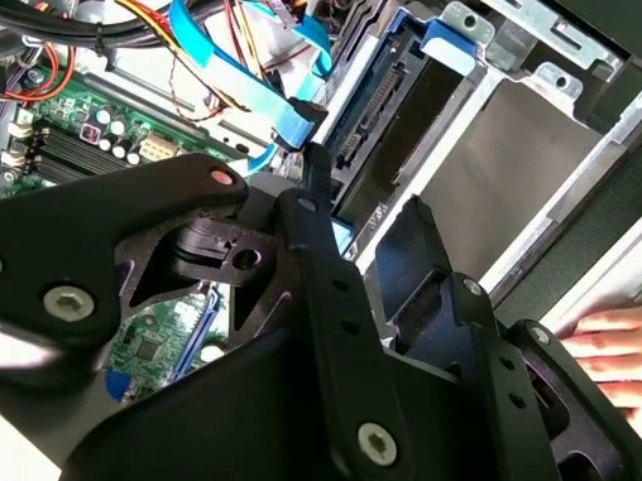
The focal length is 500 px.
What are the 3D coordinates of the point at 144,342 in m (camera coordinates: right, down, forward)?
(-0.141, 0.082, 0.404)

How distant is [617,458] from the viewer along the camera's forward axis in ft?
0.298

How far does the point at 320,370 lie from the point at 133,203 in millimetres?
44

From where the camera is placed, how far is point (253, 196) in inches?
4.55

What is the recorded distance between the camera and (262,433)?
67mm

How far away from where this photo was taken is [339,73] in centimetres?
18.9

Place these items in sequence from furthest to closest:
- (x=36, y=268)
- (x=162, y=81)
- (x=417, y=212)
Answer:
(x=162, y=81) > (x=417, y=212) > (x=36, y=268)

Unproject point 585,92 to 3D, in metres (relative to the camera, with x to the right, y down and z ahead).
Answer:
(0.083, -0.046, 0.153)

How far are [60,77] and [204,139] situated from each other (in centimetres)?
8.9

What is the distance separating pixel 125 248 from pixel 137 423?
32 millimetres

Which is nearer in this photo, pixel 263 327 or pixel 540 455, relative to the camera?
pixel 540 455

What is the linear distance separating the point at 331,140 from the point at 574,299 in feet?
1.041

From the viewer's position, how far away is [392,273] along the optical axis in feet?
0.477

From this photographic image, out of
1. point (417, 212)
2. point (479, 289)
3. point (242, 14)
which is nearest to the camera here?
point (479, 289)

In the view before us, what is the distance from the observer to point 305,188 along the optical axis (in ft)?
0.421

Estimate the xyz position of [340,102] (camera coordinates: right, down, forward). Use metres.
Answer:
(0.007, -0.047, 0.170)

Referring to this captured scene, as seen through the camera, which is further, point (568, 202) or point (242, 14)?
point (242, 14)

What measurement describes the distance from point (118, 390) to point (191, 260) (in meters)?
0.374

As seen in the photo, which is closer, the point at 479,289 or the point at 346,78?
the point at 479,289

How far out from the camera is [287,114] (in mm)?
142

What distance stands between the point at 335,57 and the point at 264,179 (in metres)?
0.126

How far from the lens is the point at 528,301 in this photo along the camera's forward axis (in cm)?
18.0

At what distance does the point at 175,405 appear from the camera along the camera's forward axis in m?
0.065
